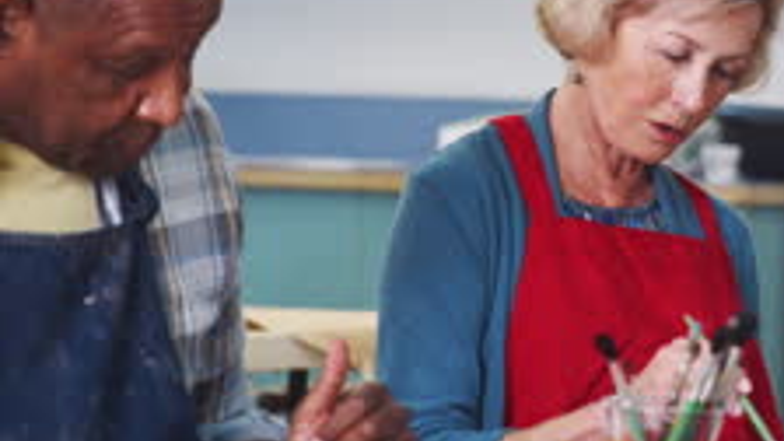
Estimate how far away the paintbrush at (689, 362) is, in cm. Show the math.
Opposite edges: (693, 317), (681, 400)
Actual span parallel to the image plane ≈ 6.2 cm
Apparent span = sqrt((693 - 681)^2 + (400 - 317)^2) = 84 px
Focal length ≈ 3640 px
Depth = focal length * actual span / apparent span = 3640 * 6.2 / 84 = 268.7 cm
